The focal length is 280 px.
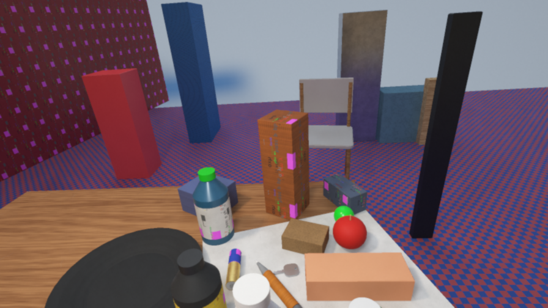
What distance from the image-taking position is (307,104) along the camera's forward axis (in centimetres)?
231.8

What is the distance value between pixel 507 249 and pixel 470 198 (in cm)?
52.4

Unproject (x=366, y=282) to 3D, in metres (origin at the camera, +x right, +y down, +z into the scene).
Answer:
(0.131, 0.181, 0.398)

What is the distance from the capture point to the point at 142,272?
489mm

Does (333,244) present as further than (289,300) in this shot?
Yes

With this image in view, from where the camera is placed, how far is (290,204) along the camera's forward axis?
574mm

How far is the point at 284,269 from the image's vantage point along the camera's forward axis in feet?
1.547

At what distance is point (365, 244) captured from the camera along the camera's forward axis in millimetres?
516

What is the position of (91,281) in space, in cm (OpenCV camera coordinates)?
(-30.7, 21.4, 47.5)

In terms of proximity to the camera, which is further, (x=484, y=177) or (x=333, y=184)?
(x=484, y=177)

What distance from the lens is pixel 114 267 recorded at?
502 mm

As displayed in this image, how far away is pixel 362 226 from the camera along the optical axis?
0.490m

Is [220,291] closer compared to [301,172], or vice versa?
[220,291]

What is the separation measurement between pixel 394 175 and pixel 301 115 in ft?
7.163

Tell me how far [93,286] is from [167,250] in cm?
12.3

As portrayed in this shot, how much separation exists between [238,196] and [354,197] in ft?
0.911

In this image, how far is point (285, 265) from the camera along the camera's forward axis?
0.480 meters
